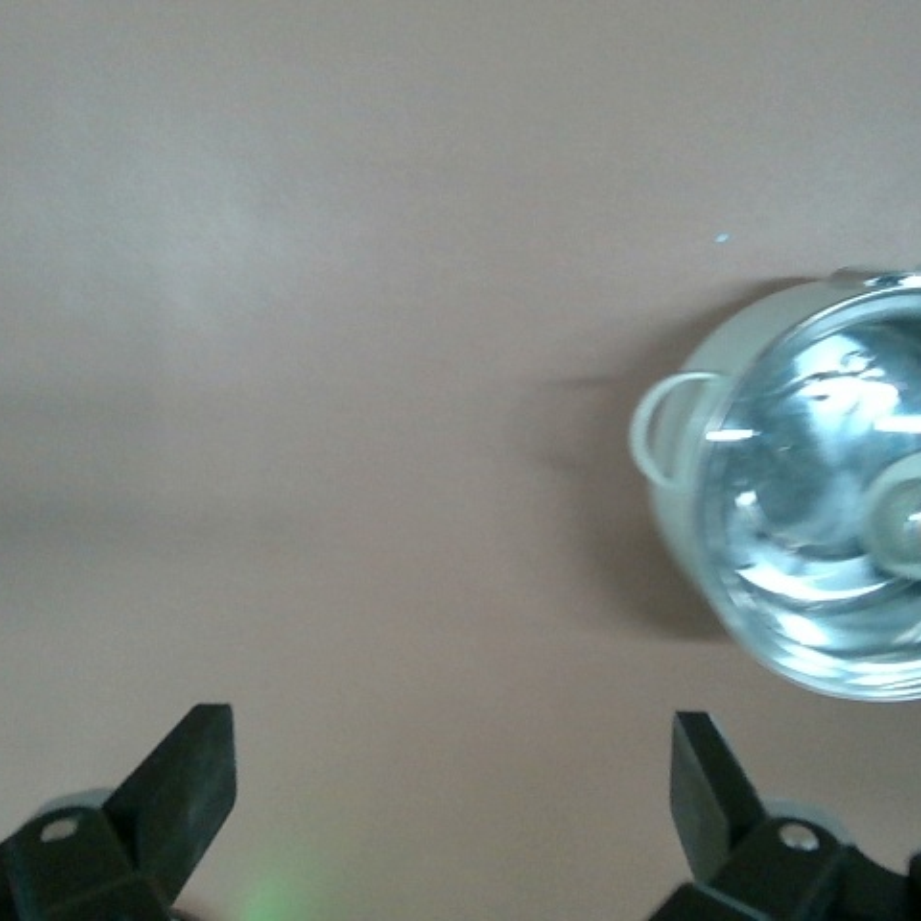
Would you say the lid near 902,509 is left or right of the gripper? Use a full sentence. From the hand's current position, the lid near 902,509 is to the right.
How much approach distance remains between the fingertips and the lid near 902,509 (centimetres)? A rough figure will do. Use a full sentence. Ignoring sideways offset, the lid near 902,509 is ahead of the fingertips along the approach axis by 21 centimeters.
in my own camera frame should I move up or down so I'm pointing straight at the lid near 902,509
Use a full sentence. In the camera picture, the vertical way to aim at the lid near 902,509 is up.
